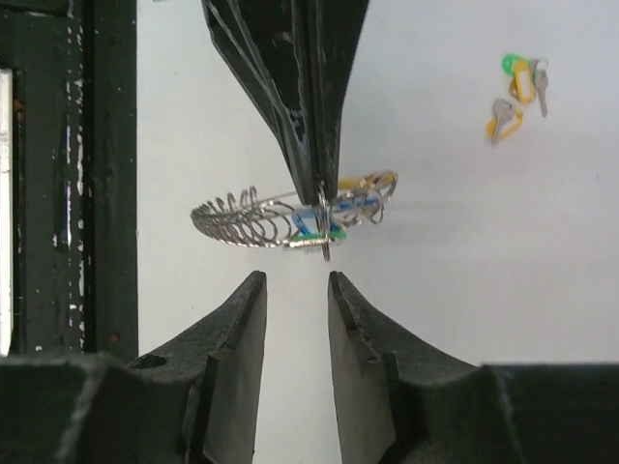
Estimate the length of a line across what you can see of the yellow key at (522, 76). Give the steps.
Actual span: about 5.0 cm
Endpoints: (520, 60), (527, 104)
Apparent span = sqrt((527 - 520)^2 + (104 - 60)^2) = 45 px
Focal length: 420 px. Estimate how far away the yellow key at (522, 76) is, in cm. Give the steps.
Depth = focal length * actual span / apparent span = 420 * 5.0 / 45 = 46.7 cm
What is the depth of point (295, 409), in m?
0.382
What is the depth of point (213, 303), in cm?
36.1
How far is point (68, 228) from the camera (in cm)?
32.5
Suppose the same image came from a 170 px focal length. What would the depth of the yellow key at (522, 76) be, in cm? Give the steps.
Depth = focal length * actual span / apparent span = 170 * 5.0 / 45 = 18.9 cm
